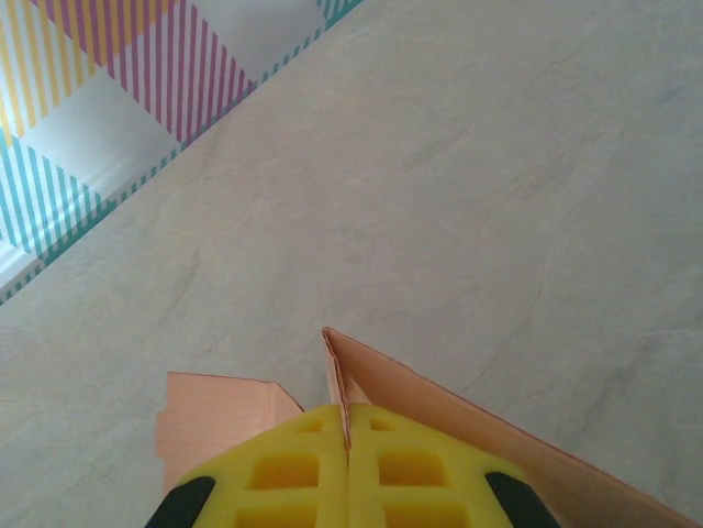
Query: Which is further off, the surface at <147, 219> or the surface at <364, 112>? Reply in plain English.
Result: Comparing the surface at <364, 112> and the surface at <147, 219>, the more distant object is the surface at <147, 219>.
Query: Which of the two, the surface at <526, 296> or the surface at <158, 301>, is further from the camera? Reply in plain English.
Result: Checking the surface at <526, 296> against the surface at <158, 301>, the farther from the camera turns out to be the surface at <158, 301>.
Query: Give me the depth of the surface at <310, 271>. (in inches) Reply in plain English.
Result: Seen from the camera, the surface at <310, 271> lies at a depth of 10.0 inches.
